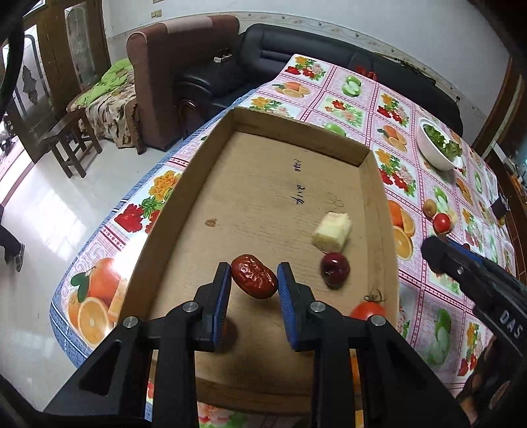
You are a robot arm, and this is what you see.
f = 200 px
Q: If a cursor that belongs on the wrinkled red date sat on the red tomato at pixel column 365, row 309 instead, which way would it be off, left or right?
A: right
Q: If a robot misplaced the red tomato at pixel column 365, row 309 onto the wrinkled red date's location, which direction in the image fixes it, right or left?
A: right
